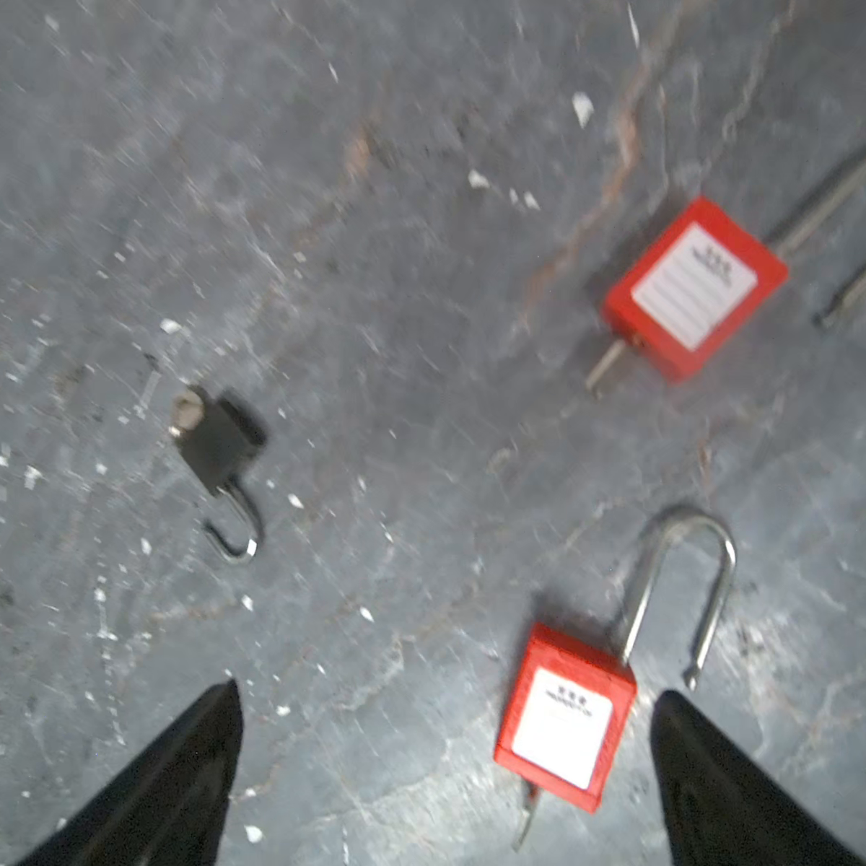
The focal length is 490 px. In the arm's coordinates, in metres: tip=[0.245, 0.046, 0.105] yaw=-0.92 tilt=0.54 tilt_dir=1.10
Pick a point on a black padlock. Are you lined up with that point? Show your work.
Black padlock: pixel (217, 437)
Where the gripper would land: (506, 569)
Gap right in the image ≈ -0.128 m
Gap up in the image ≈ 0.050 m
Image right, in the arm's axes = (cos(yaw), sin(yaw)) = (cos(-0.92), sin(-0.92)) = (0.606, -0.796)
Image up, in the arm's axes = (-sin(yaw), cos(yaw)) = (0.796, 0.606)
Move = gap right × image right + gap up × image up = -0.128 × (0.606, -0.796) + 0.050 × (0.796, 0.606) = (-0.038, 0.132) m
Goal = tip + move = (0.245, 0.046) + (-0.038, 0.132) = (0.207, 0.178) m
Distance to move = √((-0.038)² + 0.132²) = 0.137 m
Lined up (within 0.02 m)? 0.137 ≥ 0.02, so no
